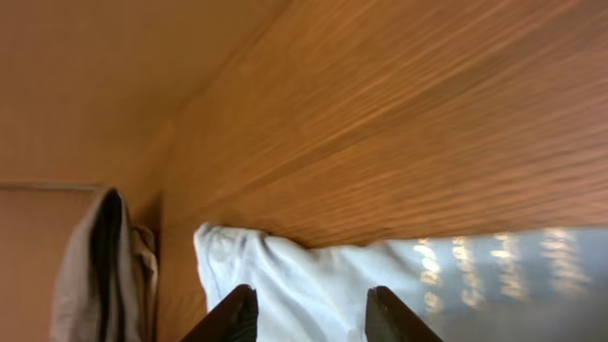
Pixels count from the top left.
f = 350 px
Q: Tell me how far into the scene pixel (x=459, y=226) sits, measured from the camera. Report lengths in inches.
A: 7
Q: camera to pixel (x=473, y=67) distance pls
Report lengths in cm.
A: 19
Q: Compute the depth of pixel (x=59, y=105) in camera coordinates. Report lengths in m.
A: 0.45
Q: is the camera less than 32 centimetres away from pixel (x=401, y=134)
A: yes
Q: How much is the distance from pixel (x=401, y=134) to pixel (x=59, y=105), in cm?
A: 44
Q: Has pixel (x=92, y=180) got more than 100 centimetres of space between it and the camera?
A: no
